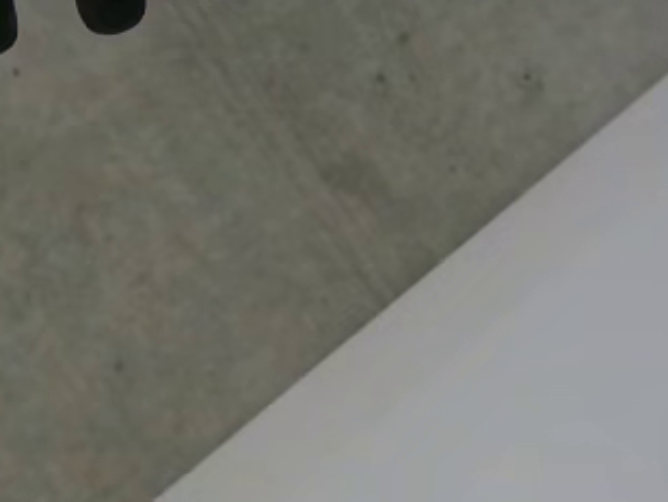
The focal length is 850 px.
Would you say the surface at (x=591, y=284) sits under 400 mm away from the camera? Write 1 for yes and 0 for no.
0
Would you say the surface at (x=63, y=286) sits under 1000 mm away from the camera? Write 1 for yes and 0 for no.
1
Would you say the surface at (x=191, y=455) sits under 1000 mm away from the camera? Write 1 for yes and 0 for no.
1
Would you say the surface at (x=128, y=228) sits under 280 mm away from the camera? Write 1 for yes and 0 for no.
0
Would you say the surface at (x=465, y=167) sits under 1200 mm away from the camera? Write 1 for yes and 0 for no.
1
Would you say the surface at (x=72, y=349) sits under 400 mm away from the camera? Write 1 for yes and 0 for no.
0
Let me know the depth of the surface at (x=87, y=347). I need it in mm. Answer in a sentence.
From where the picture was taken, the surface at (x=87, y=347) is about 624 mm away.
